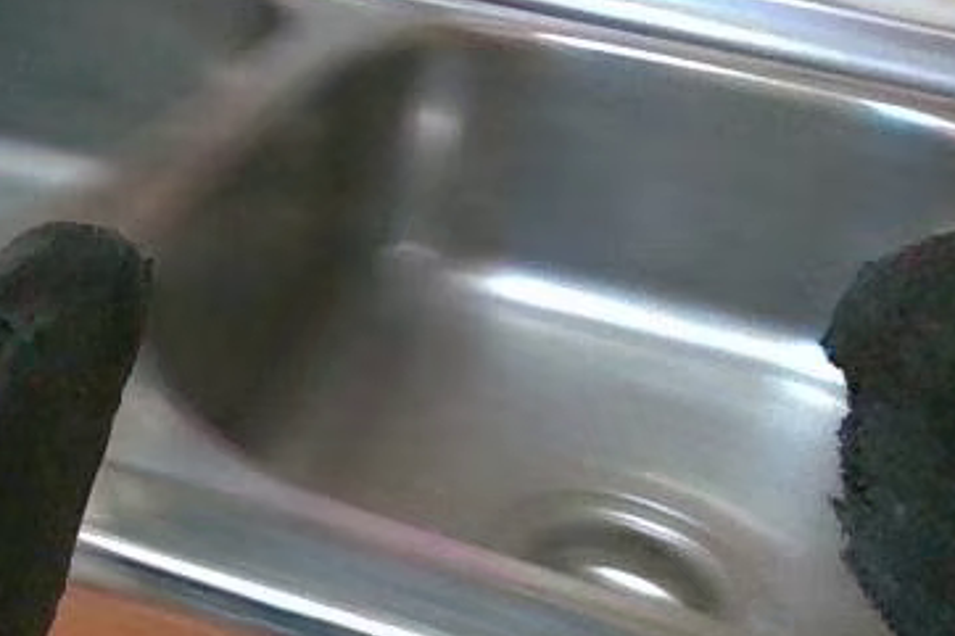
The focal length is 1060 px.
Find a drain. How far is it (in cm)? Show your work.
Position in the image: (621, 544)
Edge pixels: (527, 520), (725, 570)
Span in pixels = sqrt((725 - 527)^2 + (570 - 520)^2) = 204 px
Real span ≈ 8.4 cm
Distance = focal length * real span / span in pixels = 1060 * 8.4 / 204 = 43.6 cm
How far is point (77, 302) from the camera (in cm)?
8.7
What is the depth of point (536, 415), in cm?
50.1
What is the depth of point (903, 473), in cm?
8.7
